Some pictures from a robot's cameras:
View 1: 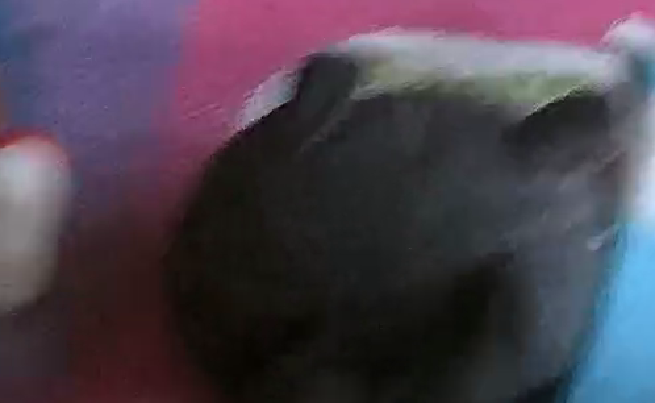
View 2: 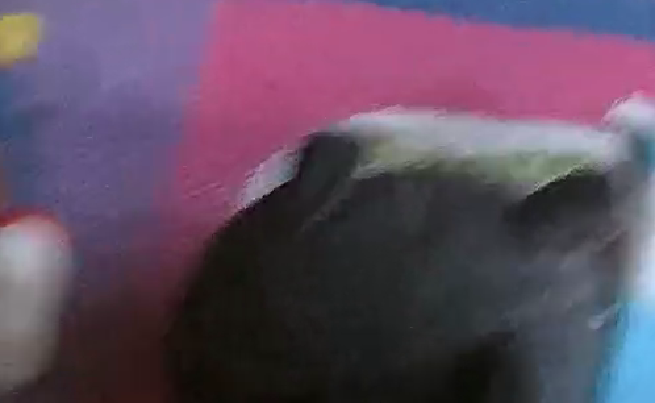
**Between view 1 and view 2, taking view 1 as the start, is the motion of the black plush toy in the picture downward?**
Yes.

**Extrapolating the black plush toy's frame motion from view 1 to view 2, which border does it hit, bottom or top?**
Bottom.

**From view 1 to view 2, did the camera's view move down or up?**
Up.

